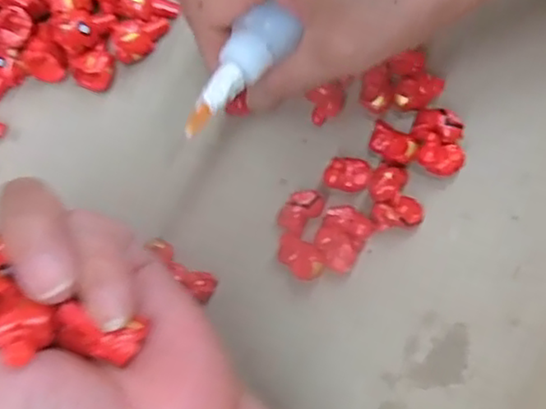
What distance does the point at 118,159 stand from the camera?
287mm

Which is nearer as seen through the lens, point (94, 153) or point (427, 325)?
point (427, 325)

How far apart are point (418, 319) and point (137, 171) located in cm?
13.5

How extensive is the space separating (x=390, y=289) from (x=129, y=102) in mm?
140

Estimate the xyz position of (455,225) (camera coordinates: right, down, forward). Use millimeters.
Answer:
(76, 9, 269)

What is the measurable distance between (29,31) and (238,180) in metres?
0.111

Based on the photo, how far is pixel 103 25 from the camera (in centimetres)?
28.5

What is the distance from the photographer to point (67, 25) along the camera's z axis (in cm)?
27.7

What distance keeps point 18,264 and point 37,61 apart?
12.9cm

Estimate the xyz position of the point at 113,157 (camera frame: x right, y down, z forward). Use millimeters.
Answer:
(-70, -21, 287)

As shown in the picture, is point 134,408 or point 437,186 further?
point 437,186

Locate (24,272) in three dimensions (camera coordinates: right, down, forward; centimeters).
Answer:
(-7.1, 1.9, 18.7)

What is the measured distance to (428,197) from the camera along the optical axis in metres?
0.272

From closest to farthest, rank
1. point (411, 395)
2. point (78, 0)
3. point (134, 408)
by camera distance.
1. point (134, 408)
2. point (411, 395)
3. point (78, 0)

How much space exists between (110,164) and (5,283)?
10.5 cm

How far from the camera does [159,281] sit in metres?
0.212

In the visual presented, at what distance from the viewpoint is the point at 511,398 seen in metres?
0.254

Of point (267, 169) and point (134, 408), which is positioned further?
point (267, 169)

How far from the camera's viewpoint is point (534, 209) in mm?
269

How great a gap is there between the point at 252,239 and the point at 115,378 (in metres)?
0.099

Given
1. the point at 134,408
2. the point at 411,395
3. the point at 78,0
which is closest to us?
the point at 134,408

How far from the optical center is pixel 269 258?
0.272 m

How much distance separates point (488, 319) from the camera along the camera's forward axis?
0.260 meters
